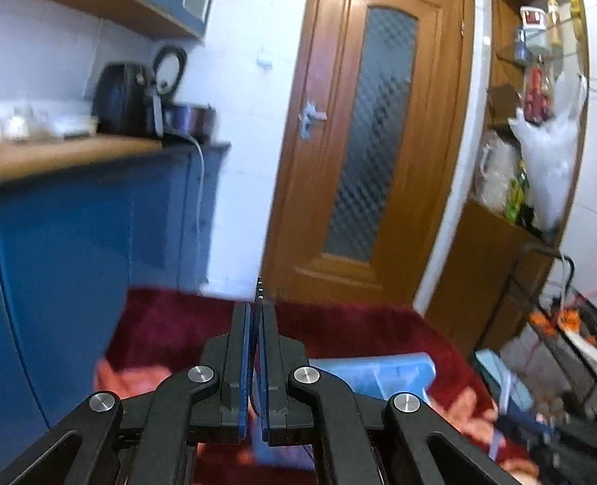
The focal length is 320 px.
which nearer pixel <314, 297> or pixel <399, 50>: pixel <399, 50>
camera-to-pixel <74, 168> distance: 2 ft
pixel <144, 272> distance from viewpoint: 3 ft
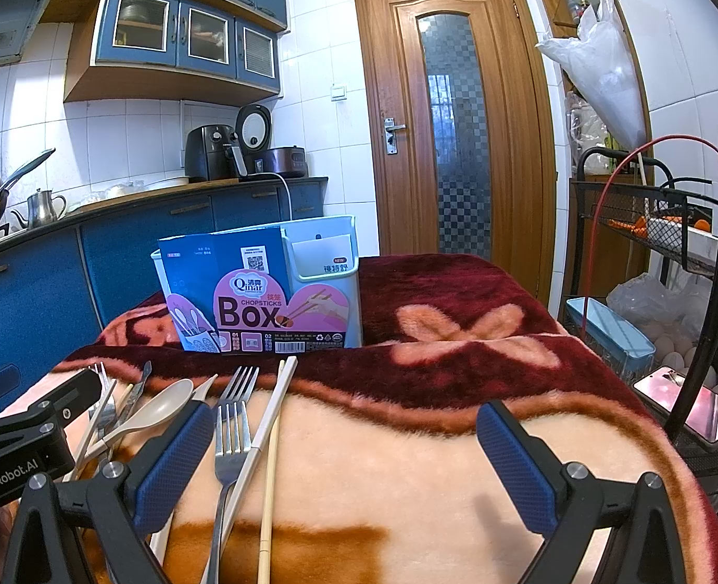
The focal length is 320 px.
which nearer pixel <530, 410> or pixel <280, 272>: pixel <530, 410>
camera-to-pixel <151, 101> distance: 3 ft
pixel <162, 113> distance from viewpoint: 4 ft
